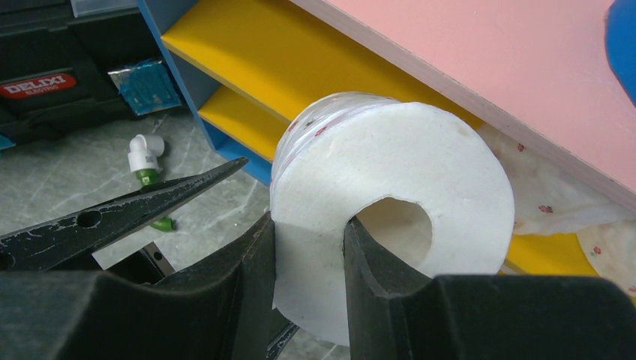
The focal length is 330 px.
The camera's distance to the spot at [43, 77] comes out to 379 millimeters.
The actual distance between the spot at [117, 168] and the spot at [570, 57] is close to 568 millimeters.
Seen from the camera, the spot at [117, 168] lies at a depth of 508 millimeters.
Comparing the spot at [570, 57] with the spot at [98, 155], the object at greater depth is the spot at [98, 155].
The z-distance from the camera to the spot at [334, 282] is 139 millimeters.
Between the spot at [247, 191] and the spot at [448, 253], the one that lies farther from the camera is the spot at [247, 191].
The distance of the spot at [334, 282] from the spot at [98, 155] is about 524 millimeters.
